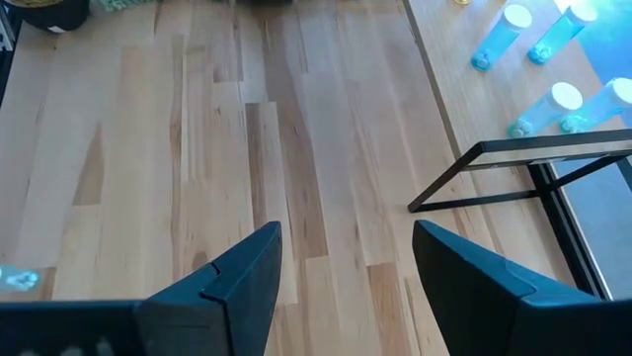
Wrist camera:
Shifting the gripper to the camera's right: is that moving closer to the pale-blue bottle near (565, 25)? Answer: yes
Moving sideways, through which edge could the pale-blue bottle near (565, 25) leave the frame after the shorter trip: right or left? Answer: right
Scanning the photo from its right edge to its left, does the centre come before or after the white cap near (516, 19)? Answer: after
